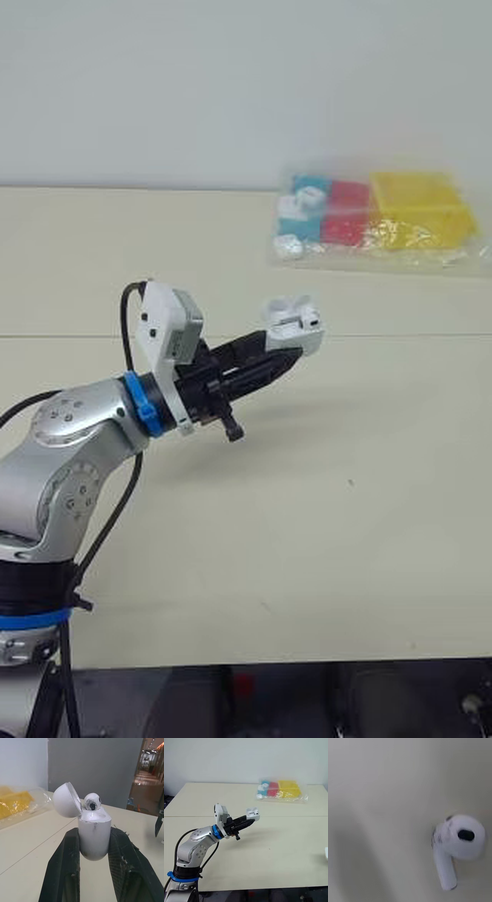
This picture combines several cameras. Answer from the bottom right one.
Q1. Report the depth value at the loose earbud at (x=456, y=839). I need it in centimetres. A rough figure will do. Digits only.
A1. 11

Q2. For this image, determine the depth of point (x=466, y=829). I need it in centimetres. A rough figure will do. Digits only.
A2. 11

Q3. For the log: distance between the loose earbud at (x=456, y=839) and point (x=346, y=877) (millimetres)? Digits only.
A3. 47

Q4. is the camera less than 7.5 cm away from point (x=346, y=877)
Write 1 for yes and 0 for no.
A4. 0

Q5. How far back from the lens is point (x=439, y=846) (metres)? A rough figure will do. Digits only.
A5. 0.11

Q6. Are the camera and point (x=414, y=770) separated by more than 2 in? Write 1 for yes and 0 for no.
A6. 1

